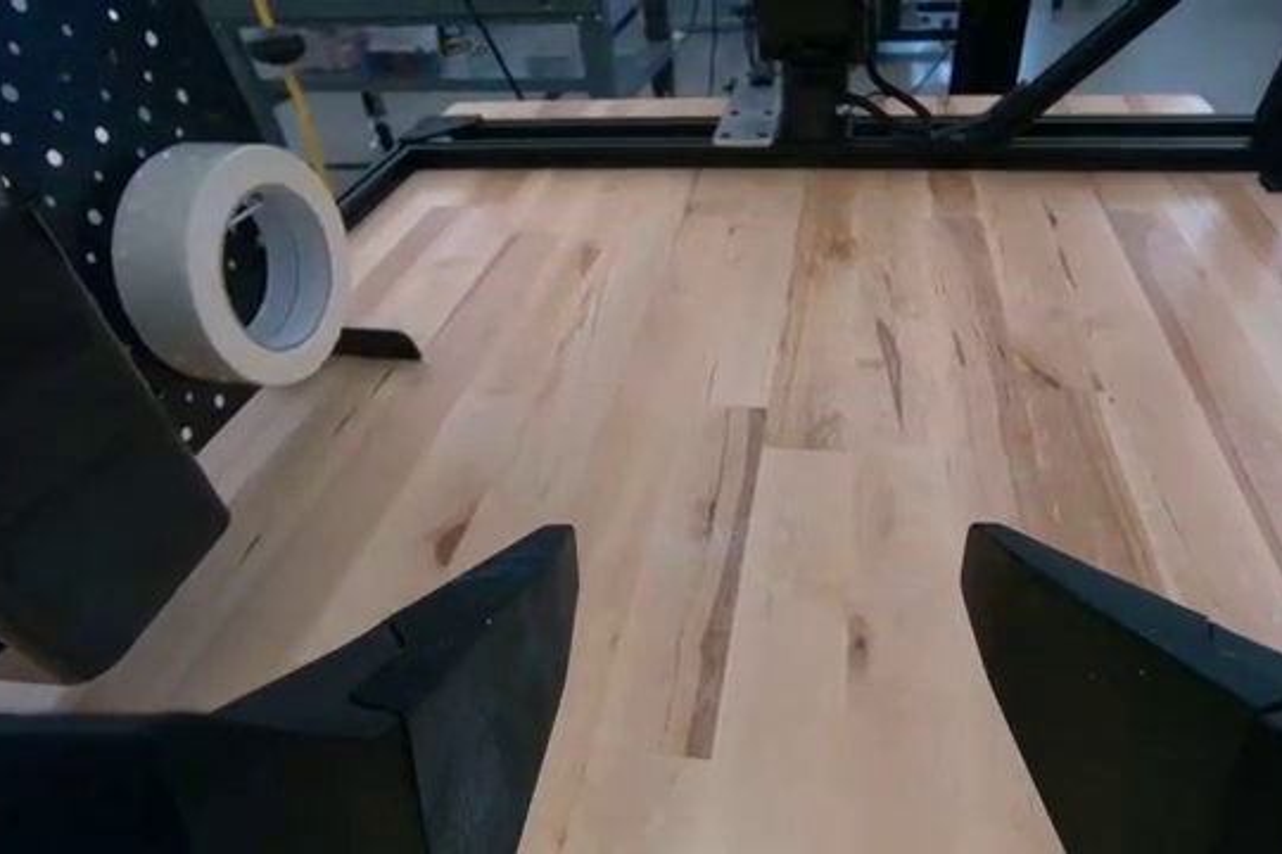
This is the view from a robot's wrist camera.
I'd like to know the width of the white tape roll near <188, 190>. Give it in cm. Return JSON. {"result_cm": 11.4}
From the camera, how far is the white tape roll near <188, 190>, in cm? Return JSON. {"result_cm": 32.7}
